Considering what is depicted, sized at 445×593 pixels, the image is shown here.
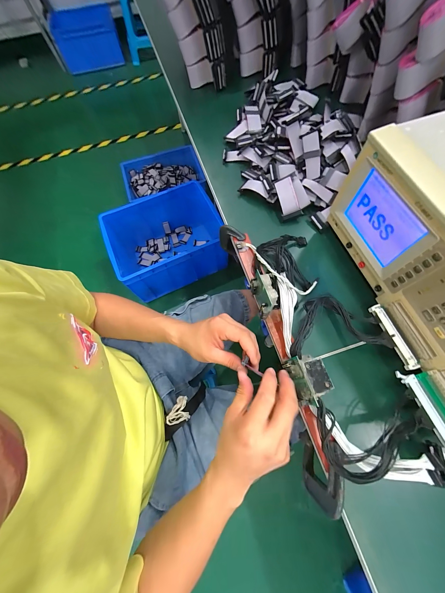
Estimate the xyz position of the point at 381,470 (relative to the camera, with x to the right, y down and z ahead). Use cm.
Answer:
(18.2, 20.0, 25.4)

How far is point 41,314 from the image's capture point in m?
0.252

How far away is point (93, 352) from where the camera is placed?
0.308 m

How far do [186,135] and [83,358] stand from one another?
2.291 metres

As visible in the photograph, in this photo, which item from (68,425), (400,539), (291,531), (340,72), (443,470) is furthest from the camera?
(291,531)

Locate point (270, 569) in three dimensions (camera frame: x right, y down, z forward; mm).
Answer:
(169, 968, 785)

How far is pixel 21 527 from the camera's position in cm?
16.5

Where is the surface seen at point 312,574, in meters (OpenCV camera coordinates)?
(0.331, 1.025, 0.817)

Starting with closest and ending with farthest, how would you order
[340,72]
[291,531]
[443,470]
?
[443,470], [340,72], [291,531]

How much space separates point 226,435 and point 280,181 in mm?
465

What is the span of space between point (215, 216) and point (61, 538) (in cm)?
130.5

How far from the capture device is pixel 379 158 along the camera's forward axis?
0.966ft

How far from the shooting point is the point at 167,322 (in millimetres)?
389

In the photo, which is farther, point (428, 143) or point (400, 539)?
point (400, 539)

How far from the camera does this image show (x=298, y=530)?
83.6cm

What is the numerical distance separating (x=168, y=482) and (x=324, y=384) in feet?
1.082

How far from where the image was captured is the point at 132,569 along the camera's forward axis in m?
0.277

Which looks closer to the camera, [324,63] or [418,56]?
[418,56]

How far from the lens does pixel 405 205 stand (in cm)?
28.8

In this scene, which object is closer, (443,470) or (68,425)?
(68,425)

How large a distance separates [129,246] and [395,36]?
1316 millimetres

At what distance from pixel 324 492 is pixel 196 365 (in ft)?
1.136

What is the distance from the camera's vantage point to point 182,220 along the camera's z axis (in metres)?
1.376
